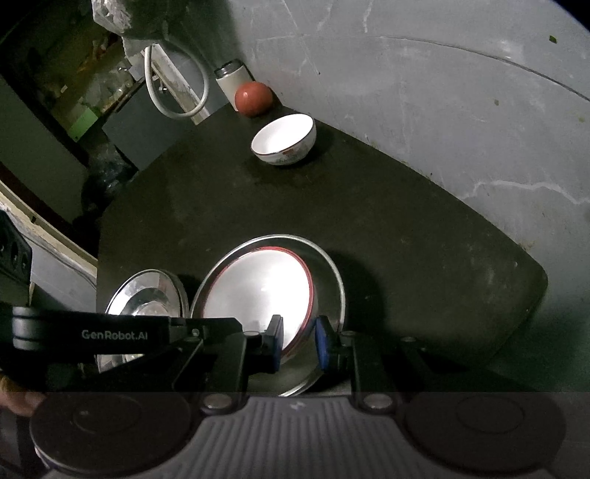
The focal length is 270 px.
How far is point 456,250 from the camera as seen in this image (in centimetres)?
20.7

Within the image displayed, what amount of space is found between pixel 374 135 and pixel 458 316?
223 mm

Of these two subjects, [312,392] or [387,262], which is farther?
[387,262]

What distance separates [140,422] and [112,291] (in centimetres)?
44.3

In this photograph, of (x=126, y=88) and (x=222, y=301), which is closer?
(x=222, y=301)

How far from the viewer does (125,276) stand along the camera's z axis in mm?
385

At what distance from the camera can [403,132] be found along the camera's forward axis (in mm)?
244

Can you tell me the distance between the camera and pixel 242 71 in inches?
18.40

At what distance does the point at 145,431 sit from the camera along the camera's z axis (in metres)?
0.04

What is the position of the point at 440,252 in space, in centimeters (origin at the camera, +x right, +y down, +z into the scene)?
(11.8, 0.1, 21.3)

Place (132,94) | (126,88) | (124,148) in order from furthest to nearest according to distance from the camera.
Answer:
(126,88) > (124,148) > (132,94)

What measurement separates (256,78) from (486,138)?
0.48m

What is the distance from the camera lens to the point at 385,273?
0.22 metres

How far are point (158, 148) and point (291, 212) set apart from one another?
1.12 metres

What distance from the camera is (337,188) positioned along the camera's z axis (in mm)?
297

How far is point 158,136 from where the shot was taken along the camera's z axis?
3.488ft

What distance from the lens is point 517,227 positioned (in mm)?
178

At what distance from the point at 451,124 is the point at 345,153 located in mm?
158

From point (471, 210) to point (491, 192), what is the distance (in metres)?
0.03

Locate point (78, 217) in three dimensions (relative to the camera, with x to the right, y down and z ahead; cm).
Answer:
(-157.1, -24.4, 146.9)

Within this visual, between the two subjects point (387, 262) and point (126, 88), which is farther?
point (126, 88)

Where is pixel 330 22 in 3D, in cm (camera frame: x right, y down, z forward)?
(2.9, -22.0, 19.4)

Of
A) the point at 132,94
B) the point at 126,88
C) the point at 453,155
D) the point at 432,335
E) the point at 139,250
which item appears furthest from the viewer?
the point at 126,88
